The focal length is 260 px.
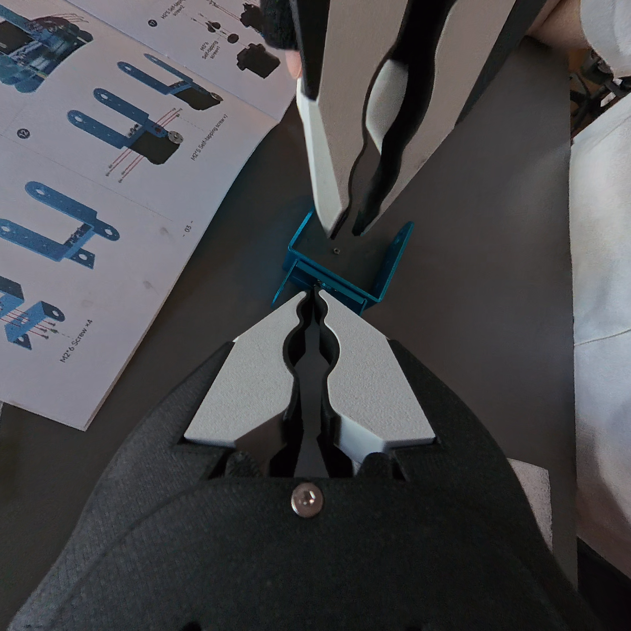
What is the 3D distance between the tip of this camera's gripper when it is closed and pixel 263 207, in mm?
61

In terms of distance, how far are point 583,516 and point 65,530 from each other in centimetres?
29.5

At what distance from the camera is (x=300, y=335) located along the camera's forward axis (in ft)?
0.344

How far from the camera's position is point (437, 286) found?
17.9 centimetres

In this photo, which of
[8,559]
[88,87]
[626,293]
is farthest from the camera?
[626,293]

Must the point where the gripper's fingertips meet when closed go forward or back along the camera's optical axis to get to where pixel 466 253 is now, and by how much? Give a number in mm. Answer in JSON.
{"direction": "forward", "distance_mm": 39}

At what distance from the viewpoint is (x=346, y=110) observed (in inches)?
3.85

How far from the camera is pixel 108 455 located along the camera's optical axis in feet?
0.385

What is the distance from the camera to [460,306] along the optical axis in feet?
0.591

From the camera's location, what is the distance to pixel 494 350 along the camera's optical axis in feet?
0.586

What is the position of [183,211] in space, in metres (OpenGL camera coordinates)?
(-0.071, 0.056, -0.143)

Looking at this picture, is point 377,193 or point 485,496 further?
point 377,193

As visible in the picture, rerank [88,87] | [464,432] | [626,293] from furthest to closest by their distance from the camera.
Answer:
[626,293], [88,87], [464,432]

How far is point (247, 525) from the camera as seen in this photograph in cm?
4.7

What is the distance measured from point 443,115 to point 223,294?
5.13 inches

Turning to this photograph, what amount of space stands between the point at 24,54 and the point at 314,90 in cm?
16.2

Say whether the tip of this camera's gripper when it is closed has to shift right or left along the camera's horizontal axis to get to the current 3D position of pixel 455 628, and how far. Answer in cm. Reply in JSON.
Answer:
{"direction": "right", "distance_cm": 2.0}

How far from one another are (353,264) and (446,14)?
10.6cm

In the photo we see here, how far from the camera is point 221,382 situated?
8.0 cm

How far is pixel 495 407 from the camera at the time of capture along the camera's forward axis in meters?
0.169

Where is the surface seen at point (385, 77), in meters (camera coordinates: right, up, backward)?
(0.034, 0.115, -0.127)

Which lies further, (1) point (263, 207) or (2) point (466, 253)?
(2) point (466, 253)

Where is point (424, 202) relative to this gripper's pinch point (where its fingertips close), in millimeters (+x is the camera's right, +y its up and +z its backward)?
(80, 68, -40)

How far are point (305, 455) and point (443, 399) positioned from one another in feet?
0.293

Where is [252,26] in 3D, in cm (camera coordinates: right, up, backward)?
(-4.5, 20.6, -18.9)

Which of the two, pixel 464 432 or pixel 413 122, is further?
pixel 413 122
